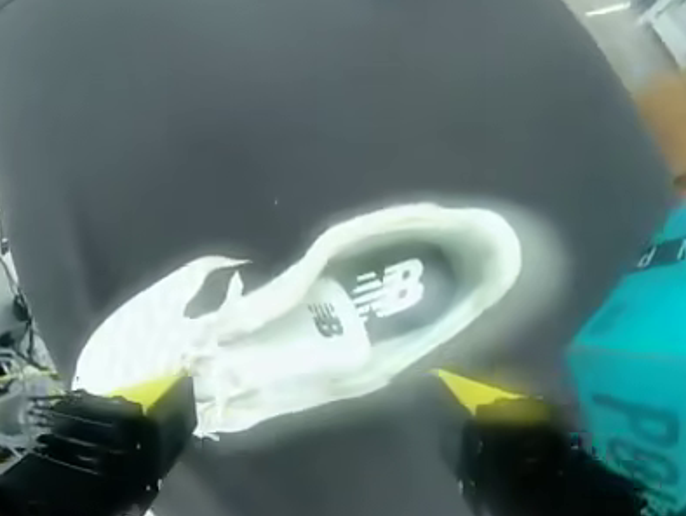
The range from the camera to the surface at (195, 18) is 26.9 centimeters.
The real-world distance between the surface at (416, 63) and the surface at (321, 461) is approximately 34.4 centimeters.
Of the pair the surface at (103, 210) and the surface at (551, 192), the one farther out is the surface at (551, 192).
